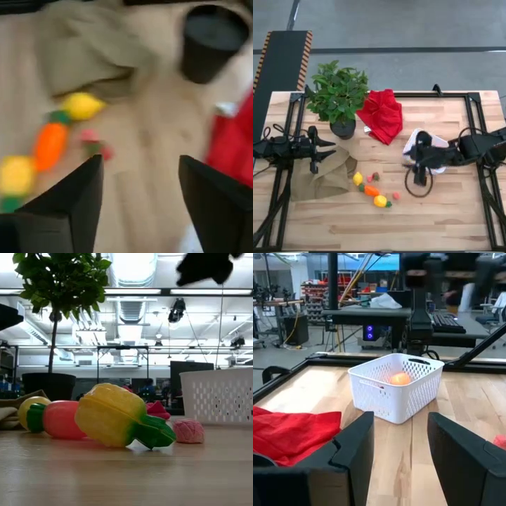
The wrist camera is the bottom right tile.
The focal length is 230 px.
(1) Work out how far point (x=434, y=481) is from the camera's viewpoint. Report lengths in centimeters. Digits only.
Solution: 31.2
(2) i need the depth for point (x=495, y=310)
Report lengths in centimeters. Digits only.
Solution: 434.4
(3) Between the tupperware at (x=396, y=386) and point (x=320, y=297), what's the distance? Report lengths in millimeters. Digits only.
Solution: 4585
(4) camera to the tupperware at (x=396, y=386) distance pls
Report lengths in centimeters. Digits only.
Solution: 40.3
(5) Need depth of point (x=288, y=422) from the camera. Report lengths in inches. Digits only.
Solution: 15.8
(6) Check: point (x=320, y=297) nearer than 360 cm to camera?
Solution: no
